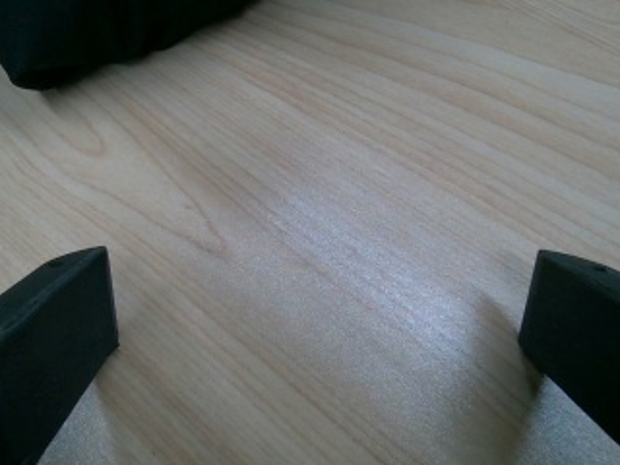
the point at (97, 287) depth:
7.5 cm
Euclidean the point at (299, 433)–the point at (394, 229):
5.4 cm
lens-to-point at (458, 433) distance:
9.1 cm
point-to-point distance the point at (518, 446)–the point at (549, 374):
2.0 cm
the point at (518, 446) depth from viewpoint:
9.1 cm
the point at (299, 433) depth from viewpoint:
8.9 cm
